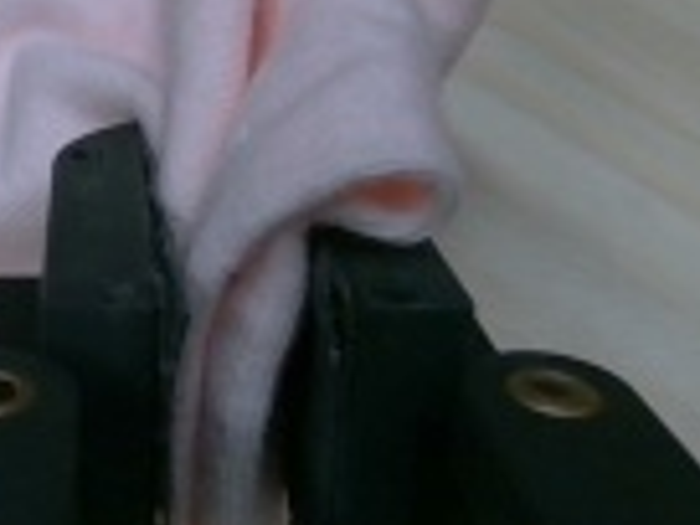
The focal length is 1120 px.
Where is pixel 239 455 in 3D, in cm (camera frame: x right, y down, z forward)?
(-0.9, 1.5, 8.9)

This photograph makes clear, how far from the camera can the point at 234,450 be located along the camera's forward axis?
0.290ft

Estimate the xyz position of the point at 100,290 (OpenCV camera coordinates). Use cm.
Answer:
(-1.7, 0.2, 7.5)

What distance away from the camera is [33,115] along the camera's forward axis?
0.106 meters

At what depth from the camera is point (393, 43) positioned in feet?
0.302

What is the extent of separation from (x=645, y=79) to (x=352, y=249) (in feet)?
0.319

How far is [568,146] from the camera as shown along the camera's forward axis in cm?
16.6

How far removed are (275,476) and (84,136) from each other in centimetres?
3.3

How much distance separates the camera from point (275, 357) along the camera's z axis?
0.088 m

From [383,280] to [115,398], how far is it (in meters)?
0.021

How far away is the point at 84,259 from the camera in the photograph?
7.9cm

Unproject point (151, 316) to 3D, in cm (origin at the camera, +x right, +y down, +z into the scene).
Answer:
(-1.3, 0.4, 7.5)

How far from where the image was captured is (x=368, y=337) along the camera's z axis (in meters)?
0.078

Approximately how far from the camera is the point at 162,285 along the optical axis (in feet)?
0.263

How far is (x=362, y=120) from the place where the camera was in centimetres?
8.7
